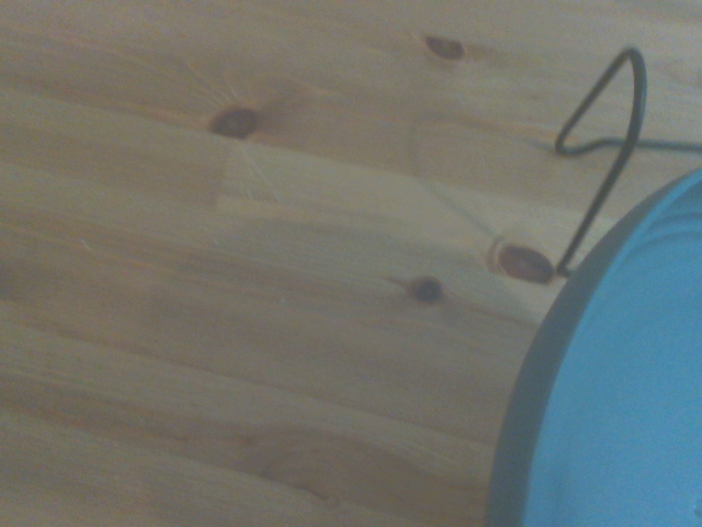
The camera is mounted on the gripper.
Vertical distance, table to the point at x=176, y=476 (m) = 0.00
